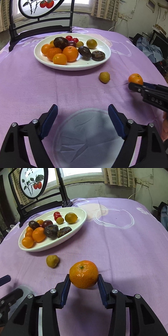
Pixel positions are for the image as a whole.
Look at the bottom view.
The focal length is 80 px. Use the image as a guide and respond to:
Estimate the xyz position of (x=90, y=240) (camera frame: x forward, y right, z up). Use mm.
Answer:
(196, 15, 28)

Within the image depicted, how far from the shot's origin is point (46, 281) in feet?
0.47

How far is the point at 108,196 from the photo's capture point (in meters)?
0.78

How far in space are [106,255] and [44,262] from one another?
144 mm

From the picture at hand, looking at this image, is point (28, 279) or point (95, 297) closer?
point (95, 297)

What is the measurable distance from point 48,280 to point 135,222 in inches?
11.93

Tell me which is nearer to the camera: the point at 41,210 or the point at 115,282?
the point at 115,282

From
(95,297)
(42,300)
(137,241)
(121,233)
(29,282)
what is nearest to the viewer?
(42,300)

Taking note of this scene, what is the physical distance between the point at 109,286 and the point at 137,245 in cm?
13.6

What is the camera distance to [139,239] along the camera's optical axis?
6.69 inches

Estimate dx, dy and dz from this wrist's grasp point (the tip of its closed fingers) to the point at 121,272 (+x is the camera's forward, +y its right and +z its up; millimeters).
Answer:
(5, 68, 6)

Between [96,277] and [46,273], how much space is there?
0.368 feet

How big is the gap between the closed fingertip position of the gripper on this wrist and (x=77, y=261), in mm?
47

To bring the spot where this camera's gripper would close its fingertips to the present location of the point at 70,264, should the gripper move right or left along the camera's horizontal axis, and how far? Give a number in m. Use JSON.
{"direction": "left", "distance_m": 0.029}

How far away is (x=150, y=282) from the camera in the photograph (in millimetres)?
104

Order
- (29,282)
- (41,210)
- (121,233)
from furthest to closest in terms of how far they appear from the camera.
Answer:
(41,210) > (121,233) > (29,282)

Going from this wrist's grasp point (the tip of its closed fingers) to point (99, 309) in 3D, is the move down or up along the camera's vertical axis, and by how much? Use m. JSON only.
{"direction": "down", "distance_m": 0.047}

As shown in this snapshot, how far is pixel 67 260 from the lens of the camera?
0.17 meters

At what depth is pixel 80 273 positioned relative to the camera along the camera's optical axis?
9.9 centimetres

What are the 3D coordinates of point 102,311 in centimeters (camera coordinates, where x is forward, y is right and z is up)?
(9.7, 2.9, -9.3)

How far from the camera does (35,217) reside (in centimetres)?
39.6

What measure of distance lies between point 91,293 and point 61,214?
316mm

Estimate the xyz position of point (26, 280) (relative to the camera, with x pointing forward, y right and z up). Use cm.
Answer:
(14.8, -14.1, -6.7)

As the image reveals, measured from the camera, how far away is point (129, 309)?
58mm

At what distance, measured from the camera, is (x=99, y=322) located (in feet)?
0.28

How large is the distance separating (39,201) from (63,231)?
348 mm

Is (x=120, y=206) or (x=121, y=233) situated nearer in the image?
(x=121, y=233)
